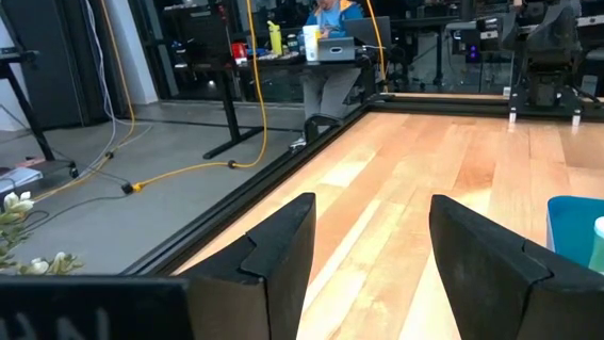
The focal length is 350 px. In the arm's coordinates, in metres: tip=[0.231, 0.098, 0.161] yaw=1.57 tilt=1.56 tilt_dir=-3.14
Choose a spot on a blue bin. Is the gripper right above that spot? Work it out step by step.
Blue bin: at (573, 212)
Going straight down, the gripper lands: below the picture
Offset right in the picture: about 0.181 m
Offset up in the picture: about 0.164 m
Picture right, in the arm's axes = (cos(yaw), sin(yaw)) = (cos(1.57), sin(1.57)) = (0.001, 1.000)
Picture up, in the arm's axes = (-sin(yaw), cos(yaw)) = (-1.000, 0.001)
Move = offset right * picture right + offset up * picture up = 0.181 * (0.001, 1.000) + 0.164 * (-1.000, 0.001) = (-0.164, 0.181) m
New position = tip + move = (0.231, 0.098) + (-0.164, 0.181) = (0.067, 0.279) m
Distance to move = sqrt((-0.164)^2 + 0.181^2) = 0.244 m
Lined up (within 0.02 m)? 0.244 >= 0.02, so no
